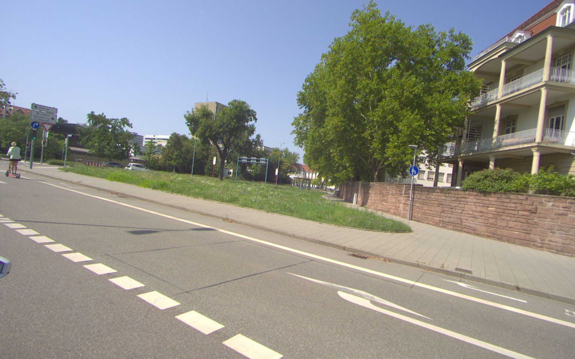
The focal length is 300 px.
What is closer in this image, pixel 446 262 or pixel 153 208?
pixel 446 262

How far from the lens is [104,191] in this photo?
16031mm

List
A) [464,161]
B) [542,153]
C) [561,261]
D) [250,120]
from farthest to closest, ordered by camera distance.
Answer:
[250,120], [464,161], [542,153], [561,261]

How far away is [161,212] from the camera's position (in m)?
11.0

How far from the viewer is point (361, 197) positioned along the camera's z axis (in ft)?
96.7

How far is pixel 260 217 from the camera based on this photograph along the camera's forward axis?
12145mm

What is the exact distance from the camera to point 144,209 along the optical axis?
11.0 meters

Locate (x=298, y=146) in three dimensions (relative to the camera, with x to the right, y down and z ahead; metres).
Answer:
(1.50, -6.05, 44.86)

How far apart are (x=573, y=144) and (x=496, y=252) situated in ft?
61.2

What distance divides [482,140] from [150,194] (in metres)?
28.5

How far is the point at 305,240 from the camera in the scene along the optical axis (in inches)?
361

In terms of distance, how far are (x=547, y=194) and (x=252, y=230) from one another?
42.8 ft

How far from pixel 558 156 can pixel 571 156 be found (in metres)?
1.07

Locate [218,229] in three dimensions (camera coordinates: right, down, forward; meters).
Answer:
(-2.12, 1.22, 8.87)

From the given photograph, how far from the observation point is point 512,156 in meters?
25.9

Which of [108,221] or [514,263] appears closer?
[108,221]

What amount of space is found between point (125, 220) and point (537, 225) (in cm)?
1564

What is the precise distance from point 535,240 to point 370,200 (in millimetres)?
14309

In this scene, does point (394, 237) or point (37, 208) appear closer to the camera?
point (37, 208)

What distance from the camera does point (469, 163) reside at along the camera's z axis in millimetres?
33378

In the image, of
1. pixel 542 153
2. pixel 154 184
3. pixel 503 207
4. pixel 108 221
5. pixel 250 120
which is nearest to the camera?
pixel 108 221

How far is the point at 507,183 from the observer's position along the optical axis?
14.3 meters

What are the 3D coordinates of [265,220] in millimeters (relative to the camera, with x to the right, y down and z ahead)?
(-895, 1228, 11292)
